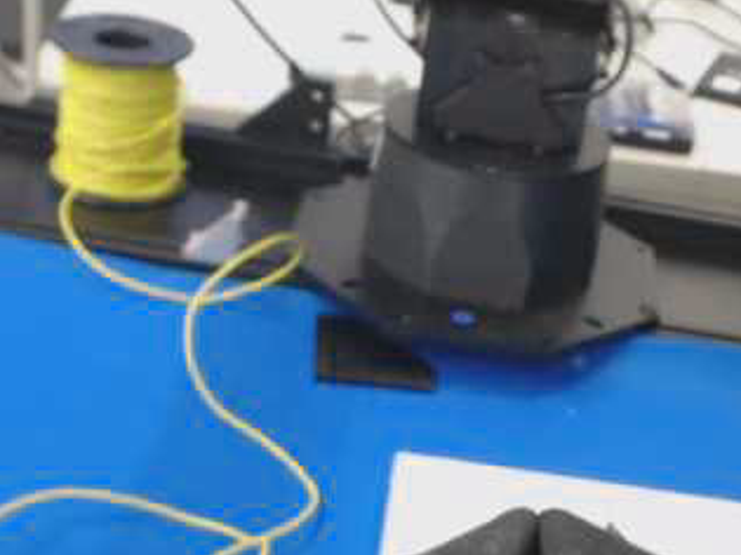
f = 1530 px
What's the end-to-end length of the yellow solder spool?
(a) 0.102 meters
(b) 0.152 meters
(a) 0.102 meters

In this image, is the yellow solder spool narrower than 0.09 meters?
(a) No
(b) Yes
(b) Yes

